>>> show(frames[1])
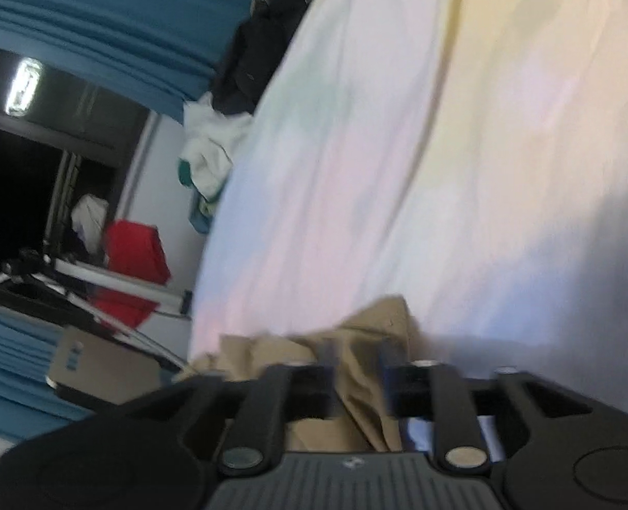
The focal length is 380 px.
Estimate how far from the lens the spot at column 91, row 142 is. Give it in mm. 1413
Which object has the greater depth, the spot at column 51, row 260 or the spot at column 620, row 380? spot at column 51, row 260
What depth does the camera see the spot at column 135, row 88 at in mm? 1217
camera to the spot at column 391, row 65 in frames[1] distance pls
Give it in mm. 251
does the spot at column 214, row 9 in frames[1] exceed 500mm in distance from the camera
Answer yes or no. Yes.
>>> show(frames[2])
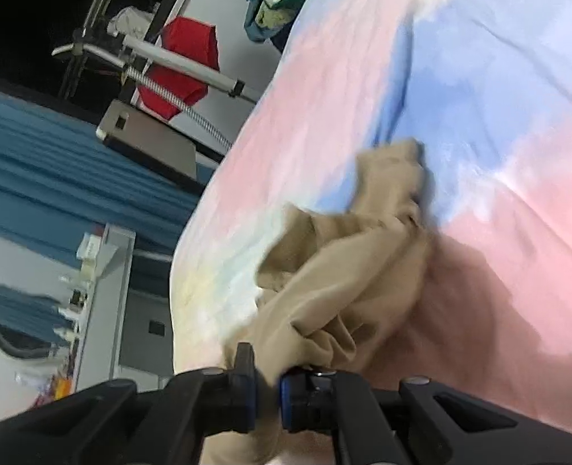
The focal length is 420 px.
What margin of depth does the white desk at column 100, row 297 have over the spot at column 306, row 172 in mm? 1069
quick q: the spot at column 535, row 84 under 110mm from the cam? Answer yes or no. No.
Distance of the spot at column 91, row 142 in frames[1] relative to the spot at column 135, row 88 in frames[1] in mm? 381
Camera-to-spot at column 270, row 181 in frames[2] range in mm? 646
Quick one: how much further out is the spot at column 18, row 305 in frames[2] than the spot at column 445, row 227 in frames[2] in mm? 1412
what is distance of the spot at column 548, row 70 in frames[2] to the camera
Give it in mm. 255
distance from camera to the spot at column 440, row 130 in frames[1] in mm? 192
